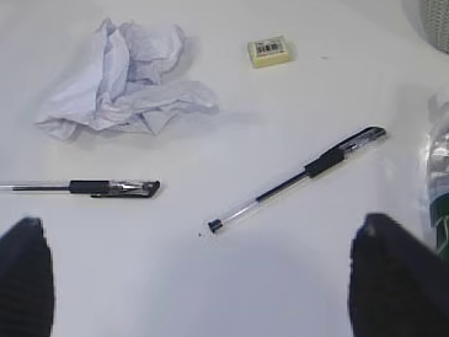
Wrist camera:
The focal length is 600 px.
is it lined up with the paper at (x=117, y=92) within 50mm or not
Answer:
No.
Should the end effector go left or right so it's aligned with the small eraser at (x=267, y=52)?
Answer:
Horizontally, the small eraser at (x=267, y=52) is offset from the gripper to the right.
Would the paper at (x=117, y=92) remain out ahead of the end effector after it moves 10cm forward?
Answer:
Yes.
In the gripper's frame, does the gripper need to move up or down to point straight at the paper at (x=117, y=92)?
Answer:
To aim directly at the paper at (x=117, y=92), the end effector must shift, in its own frame, down.
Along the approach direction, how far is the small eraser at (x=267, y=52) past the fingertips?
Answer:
To be level with the small eraser at (x=267, y=52), the gripper must still advance 38.3cm.
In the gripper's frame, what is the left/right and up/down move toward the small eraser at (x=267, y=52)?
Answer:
To line the gripper up with the small eraser at (x=267, y=52) in its own frame, it should move 6.6cm to the right and 9.7cm down.
